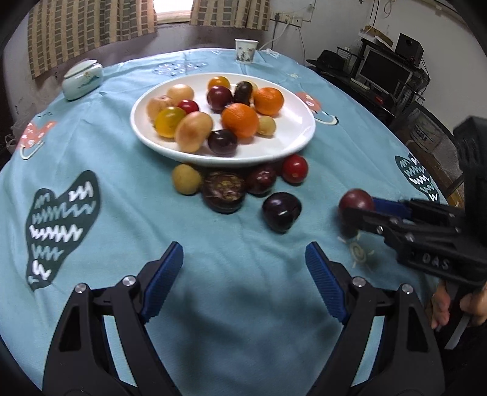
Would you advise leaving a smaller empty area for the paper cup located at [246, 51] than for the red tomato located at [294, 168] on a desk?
no
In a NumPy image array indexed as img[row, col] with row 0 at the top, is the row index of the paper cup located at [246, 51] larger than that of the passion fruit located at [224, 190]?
no
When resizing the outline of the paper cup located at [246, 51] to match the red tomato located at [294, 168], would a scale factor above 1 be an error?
yes
